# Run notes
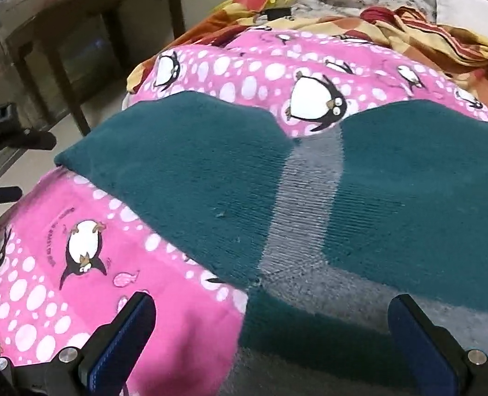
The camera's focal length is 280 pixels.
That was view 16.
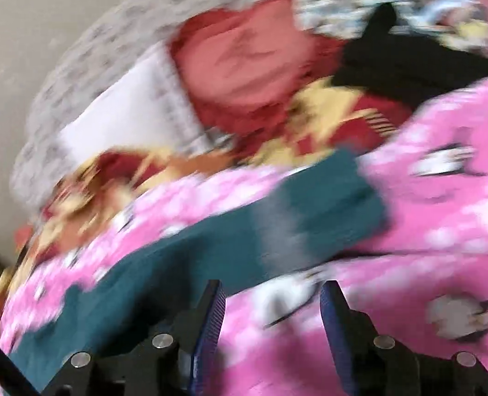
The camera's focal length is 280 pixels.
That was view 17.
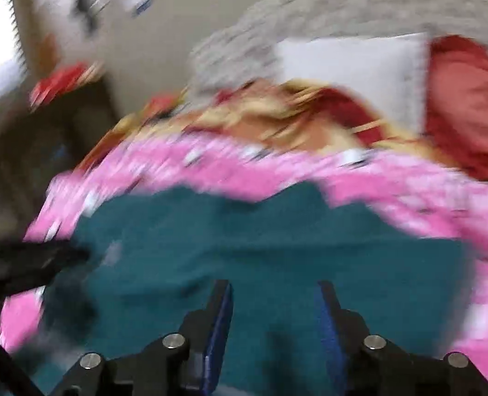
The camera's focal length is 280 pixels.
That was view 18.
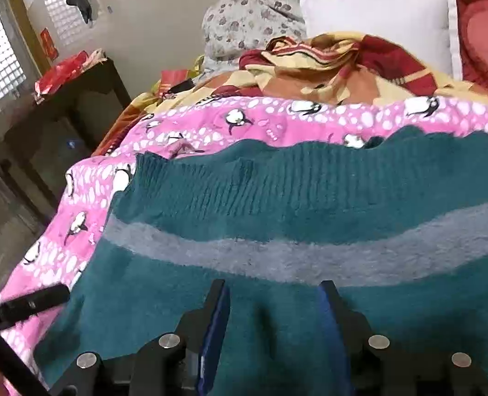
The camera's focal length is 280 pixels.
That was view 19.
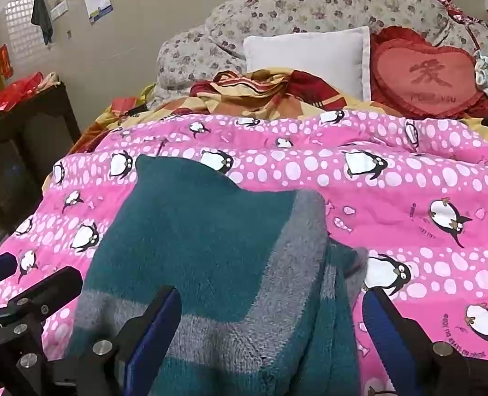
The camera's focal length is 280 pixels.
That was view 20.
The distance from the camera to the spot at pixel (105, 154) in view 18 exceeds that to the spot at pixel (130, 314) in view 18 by 45 cm.
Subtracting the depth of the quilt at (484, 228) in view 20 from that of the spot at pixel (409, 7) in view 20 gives 44 cm.
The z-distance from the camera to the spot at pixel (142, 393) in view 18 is 6 cm.
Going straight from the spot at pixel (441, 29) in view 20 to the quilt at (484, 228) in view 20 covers 86 cm.
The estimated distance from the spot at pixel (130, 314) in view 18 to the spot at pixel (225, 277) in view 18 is 9 cm.
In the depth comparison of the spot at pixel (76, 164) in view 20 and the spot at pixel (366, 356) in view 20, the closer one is the spot at pixel (366, 356) in view 20.
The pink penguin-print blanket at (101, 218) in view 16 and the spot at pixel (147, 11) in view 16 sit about 179 cm from each other.
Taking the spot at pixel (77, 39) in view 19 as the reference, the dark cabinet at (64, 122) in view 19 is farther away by 52 cm.
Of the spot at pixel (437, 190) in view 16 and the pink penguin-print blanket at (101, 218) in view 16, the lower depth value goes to the spot at pixel (437, 190) in view 16.
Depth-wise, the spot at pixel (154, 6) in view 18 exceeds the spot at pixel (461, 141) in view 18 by 69 cm.
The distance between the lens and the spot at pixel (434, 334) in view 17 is 12 cm.
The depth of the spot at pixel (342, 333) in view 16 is 12 cm.
